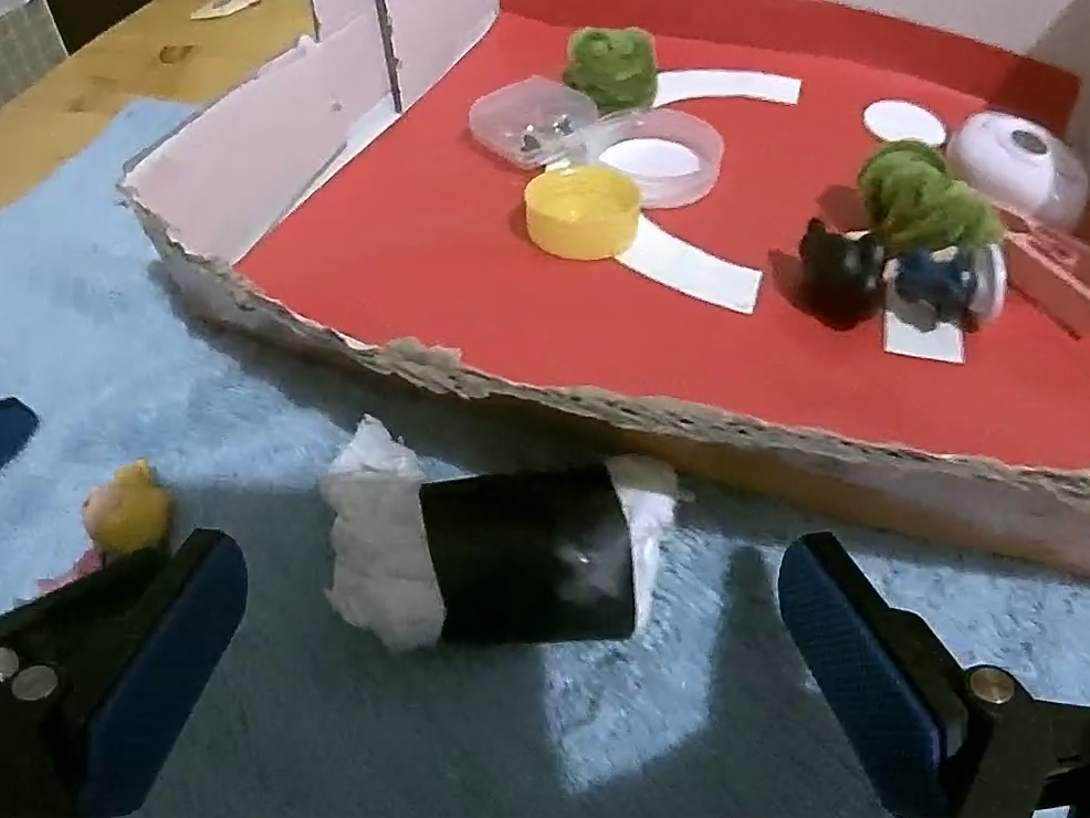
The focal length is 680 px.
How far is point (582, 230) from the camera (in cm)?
17.0
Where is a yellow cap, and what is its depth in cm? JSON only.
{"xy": [584, 212], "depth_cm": 17.2}
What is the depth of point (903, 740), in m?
0.063
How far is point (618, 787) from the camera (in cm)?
9.9
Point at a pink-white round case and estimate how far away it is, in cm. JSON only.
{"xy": [1018, 163], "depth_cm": 15.8}
